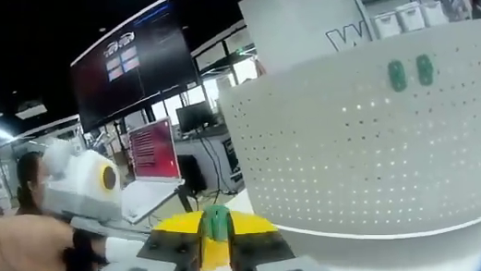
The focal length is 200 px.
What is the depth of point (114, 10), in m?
2.200
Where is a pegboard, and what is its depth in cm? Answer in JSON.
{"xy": [343, 155], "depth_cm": 27.6}
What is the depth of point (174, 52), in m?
0.604
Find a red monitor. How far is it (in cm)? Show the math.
Pixel: (150, 141)
Edges: (148, 124), (157, 177)
Size in pixels = √((157 - 148)² + (177 - 124)²) = 54 px
Physical size ≈ 22.6 cm
Depth = focal length × physical size / size in pixels = 200 × 22.6 / 54 = 83.7 cm
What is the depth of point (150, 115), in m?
0.826
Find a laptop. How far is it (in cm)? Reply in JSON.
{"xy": [157, 170], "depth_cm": 77.1}
